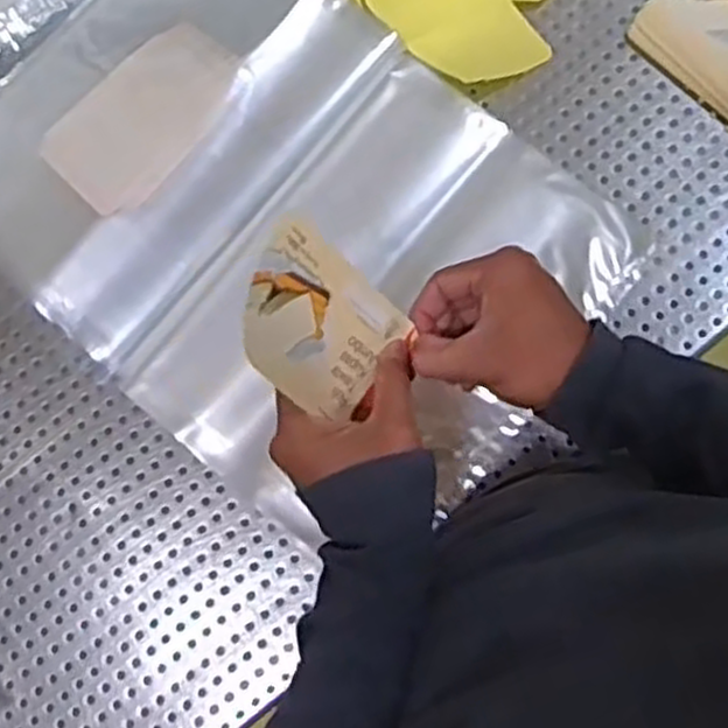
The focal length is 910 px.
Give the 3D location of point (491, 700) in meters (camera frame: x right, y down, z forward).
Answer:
(0.050, 0.133, 0.369)

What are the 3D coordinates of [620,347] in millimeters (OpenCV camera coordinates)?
(133, -9, 479)

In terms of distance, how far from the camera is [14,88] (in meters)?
0.674

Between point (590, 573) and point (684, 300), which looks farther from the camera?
point (684, 300)

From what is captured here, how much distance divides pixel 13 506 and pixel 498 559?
0.367 m

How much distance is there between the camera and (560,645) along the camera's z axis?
37.3cm

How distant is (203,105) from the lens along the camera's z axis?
0.651m

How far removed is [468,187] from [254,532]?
28.7 centimetres

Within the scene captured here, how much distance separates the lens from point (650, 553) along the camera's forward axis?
1.267 feet

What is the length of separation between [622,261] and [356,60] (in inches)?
9.50

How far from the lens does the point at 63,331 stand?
2.099ft

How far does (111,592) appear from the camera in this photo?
0.629 m

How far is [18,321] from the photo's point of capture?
0.653 m

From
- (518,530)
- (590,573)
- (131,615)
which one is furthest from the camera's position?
(131,615)

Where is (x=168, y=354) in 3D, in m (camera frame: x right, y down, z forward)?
(-0.137, -0.007, 0.636)

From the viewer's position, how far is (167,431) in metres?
0.636

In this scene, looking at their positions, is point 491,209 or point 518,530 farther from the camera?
point 491,209

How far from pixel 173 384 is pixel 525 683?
34.9cm

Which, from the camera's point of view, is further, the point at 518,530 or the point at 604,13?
the point at 604,13

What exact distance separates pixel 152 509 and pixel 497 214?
1.053 ft

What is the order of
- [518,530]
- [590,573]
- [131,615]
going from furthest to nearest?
[131,615] → [518,530] → [590,573]

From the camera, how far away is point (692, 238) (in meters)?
0.646

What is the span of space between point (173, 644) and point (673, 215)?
458mm
